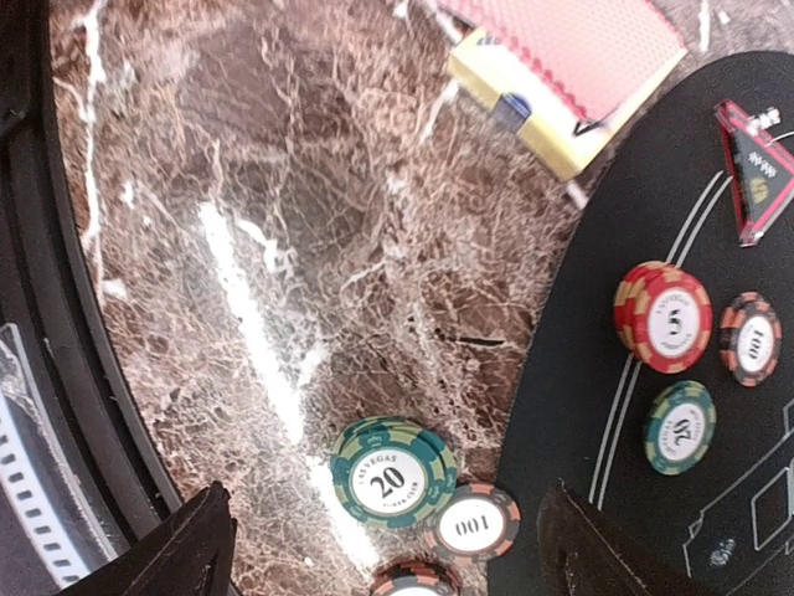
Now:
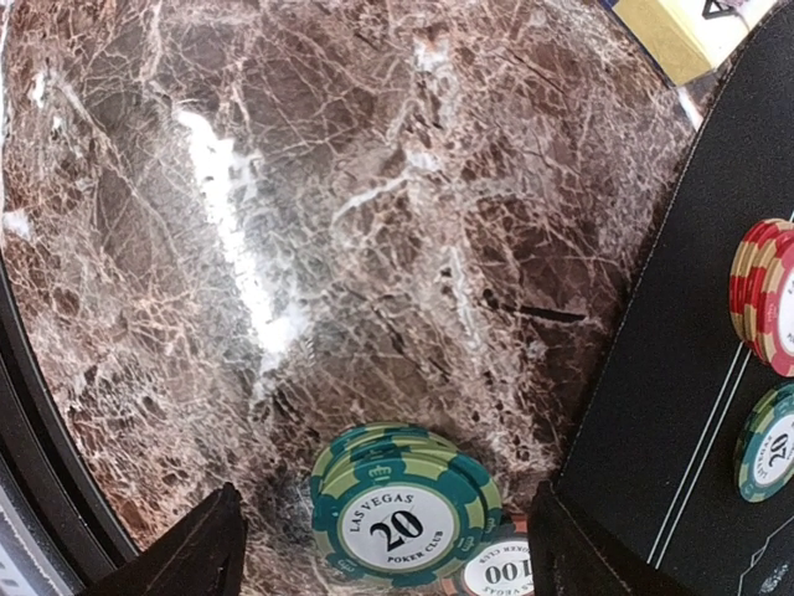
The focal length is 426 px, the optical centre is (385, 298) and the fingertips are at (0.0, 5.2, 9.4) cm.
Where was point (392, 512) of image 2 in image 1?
[383, 468]
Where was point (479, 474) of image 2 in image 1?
[438, 443]
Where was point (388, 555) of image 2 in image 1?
[383, 502]
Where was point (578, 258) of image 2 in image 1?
[496, 305]
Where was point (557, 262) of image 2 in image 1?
[482, 308]
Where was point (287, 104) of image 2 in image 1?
[309, 218]
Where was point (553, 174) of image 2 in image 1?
[476, 253]
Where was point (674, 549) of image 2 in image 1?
[607, 514]
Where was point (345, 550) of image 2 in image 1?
[354, 499]
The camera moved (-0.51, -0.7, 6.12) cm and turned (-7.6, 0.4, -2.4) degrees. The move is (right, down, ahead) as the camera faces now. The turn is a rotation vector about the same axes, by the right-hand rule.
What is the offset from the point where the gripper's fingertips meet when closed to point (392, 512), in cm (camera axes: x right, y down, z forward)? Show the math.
In image 1: (383, 468)
Lens distortion: noticeable, but triangulation still works here
Without the rotation = (383, 468) rotated by (7.6, -0.4, 2.4) degrees = (375, 405)
Shift in y = 405 - 512 = -107 px
Pixels from centre = 405 - 298 = 107 px
Depth = (focal length * move down - pixels from centre * move ahead) / shift = (426 * (-0.7) - 107 * 6.12) / (-107) = (-298.2 - 654.84) / (-107) = -953.04 / (-107) = 8.9 cm
Right of the camera ≈ 0.2 cm
Down from the camera ≈ 4.9 cm
Offset = (right, down, depth) - fingertips = (0.2, 4.9, 8.9) - (0.0, 5.2, 9.4) = (0.2, -0.3, -0.5) cm
Between the fingers? yes
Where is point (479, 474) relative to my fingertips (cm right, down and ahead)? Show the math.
In image 1: (438, 443)
Lens distortion: noticeable, but triangulation still works here
Without the rotation = (438, 443) rotated by (7.6, -0.4, 2.4) degrees = (428, 384)
Shift in y = 384 - 474 = -90 px
Pixels from centre = 384 - 298 = 86 px
Depth = (focal length * move down - pixels from centre * move ahead) / shift = (426 * (-0.7) - 86 * 6.12) / (-90) = (-298.2 - 526.32) / (-90) = -824.52 / (-90) = 9.2 cm
Right of the camera ≈ 2.2 cm
Down from the camera ≈ 4.1 cm
Offset = (right, down, depth) - fingertips = (2.2, 4.1, 9.2) - (0.0, 5.2, 9.4) = (2.2, -1.1, -0.2) cm
Between the fingers? maybe
